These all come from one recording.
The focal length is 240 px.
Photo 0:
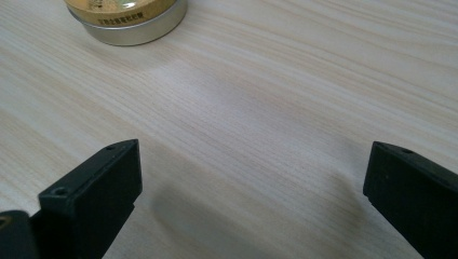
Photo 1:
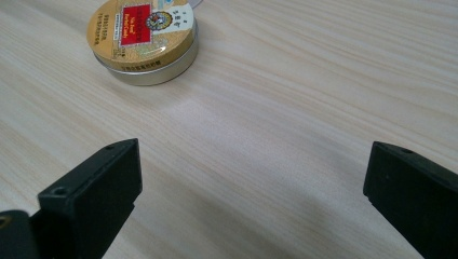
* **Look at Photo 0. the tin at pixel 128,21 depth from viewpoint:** 12.4cm
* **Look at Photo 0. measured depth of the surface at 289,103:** 12.1cm
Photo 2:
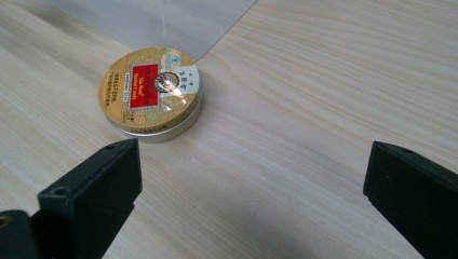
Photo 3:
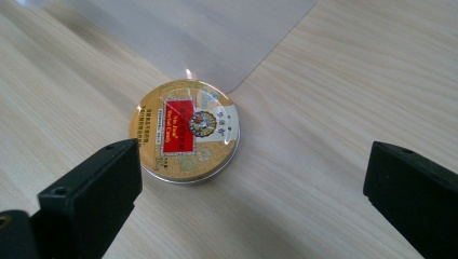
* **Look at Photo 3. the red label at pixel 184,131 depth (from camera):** 14.8cm
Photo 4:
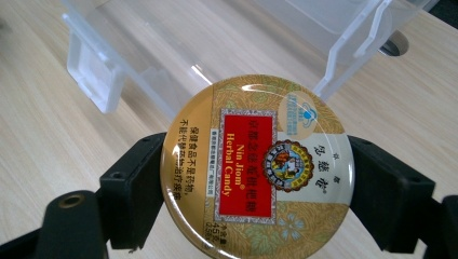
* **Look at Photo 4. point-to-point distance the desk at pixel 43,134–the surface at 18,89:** 7.4cm
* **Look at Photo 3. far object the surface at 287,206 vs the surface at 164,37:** the surface at 164,37
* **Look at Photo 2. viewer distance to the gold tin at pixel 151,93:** 15.7cm
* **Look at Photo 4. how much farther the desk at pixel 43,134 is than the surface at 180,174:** 18.1cm
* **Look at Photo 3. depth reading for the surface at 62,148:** 16.7cm
